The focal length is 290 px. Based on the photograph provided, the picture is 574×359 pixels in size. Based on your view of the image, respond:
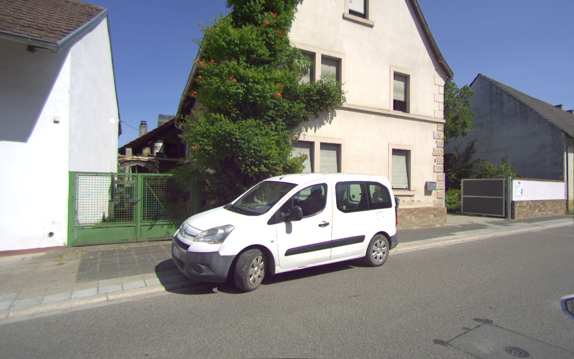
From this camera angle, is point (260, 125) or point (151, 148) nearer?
point (260, 125)

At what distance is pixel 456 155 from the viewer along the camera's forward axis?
23.0m

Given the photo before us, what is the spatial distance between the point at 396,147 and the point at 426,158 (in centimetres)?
145

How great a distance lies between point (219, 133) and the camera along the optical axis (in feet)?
22.6

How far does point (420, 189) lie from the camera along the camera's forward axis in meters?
11.0

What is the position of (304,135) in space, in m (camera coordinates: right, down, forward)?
(0.45, -1.34, 8.86)

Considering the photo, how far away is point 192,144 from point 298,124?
10.9ft

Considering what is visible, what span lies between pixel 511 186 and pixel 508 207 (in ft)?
3.31

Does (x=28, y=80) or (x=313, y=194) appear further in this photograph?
(x=28, y=80)

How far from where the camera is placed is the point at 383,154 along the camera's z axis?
33.6ft

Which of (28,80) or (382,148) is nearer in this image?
(28,80)

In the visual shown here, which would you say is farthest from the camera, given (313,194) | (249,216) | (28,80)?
(28,80)

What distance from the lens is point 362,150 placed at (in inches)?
388

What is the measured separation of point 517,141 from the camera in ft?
64.7

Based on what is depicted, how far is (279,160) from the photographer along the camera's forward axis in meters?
8.47

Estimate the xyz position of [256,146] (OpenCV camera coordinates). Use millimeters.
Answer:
(-787, -815, 7099)

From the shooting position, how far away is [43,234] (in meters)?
6.15

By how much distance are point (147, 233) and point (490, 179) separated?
15623 millimetres

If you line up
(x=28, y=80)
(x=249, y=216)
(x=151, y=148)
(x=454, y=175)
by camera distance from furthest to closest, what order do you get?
(x=454, y=175)
(x=151, y=148)
(x=28, y=80)
(x=249, y=216)

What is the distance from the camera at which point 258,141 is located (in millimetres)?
7293

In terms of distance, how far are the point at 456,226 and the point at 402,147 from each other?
3415 mm

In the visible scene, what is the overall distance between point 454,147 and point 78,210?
80.4 ft

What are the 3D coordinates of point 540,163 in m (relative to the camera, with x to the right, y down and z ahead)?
(15.90, -1.08, 18.64)
